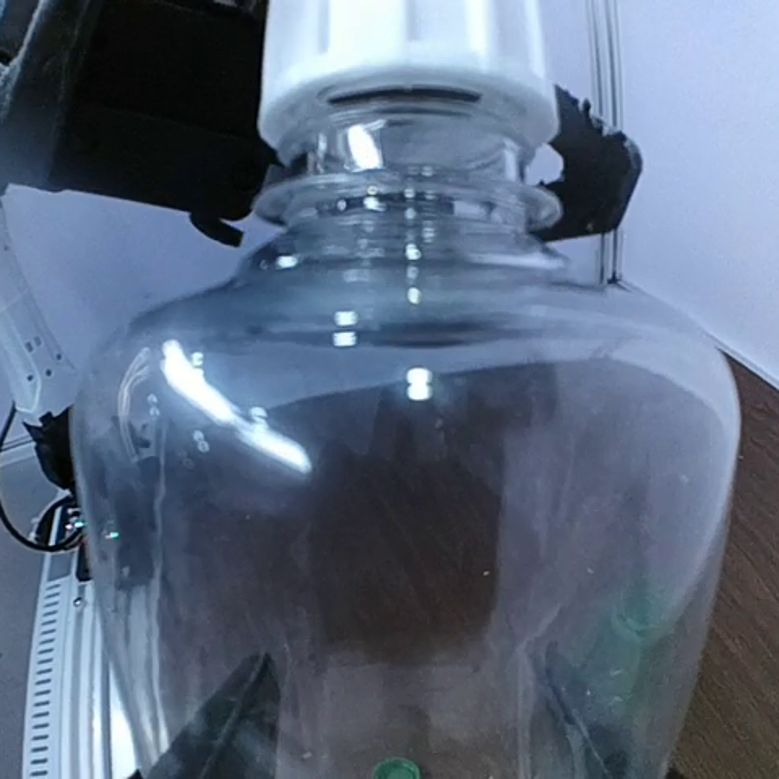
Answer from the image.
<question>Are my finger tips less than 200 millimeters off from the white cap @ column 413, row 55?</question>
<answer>yes</answer>
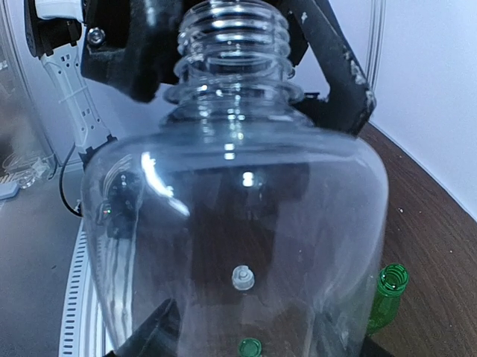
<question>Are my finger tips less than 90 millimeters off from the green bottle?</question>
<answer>no</answer>
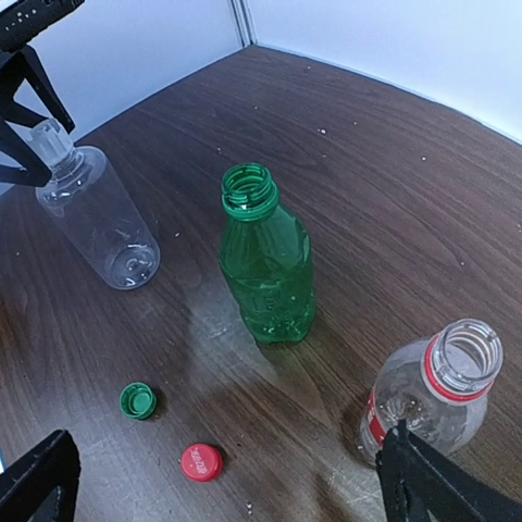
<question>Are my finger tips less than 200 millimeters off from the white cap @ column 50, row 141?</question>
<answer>no</answer>
